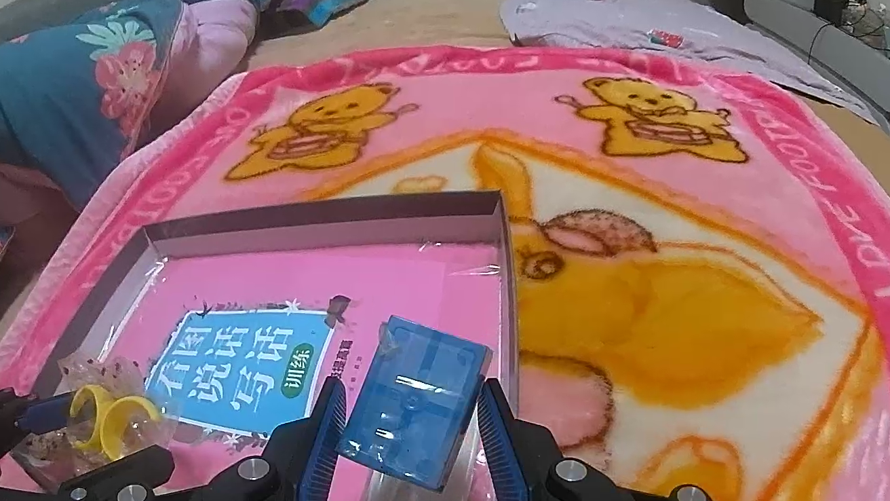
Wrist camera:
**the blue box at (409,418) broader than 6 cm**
No

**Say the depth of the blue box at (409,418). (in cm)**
10.5 cm

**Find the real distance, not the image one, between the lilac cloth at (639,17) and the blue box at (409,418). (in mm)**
989 mm

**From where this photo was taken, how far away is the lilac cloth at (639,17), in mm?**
675 mm

